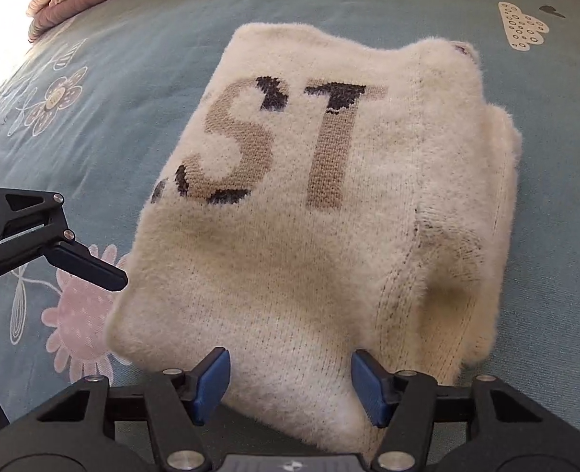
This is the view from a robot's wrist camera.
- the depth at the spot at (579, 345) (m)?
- The camera is 0.171 m from the spot at (579, 345).
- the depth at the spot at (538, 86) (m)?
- The camera is 0.273 m from the spot at (538, 86).
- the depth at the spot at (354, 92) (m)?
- The camera is 0.194 m from the spot at (354, 92).
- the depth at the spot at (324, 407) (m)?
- The camera is 0.128 m from the spot at (324, 407).
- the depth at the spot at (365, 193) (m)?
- The camera is 0.159 m from the spot at (365, 193).
